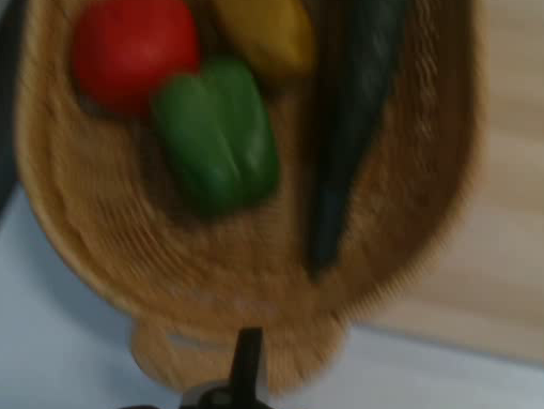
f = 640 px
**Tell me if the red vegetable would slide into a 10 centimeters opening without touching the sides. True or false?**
True.

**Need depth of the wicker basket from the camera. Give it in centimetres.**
37.9

